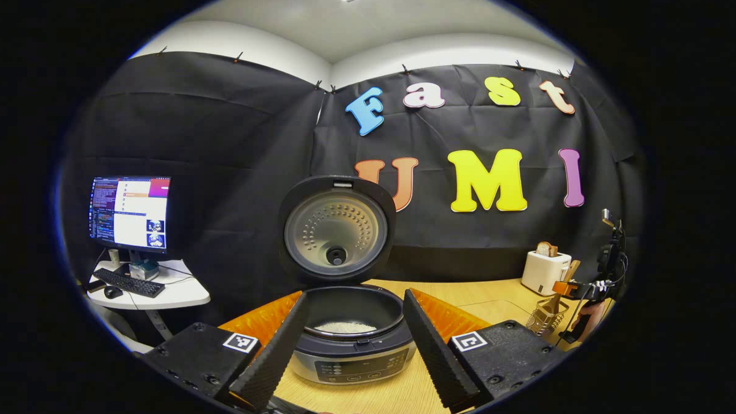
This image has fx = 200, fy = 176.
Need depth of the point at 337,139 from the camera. 106 cm.
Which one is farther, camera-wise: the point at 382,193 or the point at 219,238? The point at 219,238 is the more distant one.
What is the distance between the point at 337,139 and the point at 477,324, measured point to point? About 114 cm, straight-line.
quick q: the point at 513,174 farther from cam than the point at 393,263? No
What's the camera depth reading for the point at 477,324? About 8 cm from the camera.
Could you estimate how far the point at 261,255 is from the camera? About 83 cm from the camera.
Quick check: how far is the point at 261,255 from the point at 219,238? They're about 24 cm apart.
